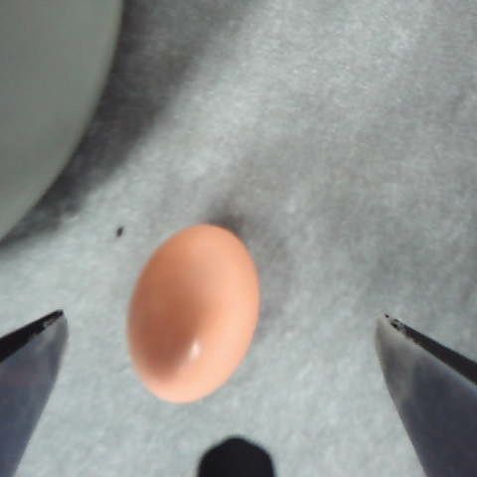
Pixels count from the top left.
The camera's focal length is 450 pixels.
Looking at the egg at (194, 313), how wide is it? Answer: roughly 0.042 m
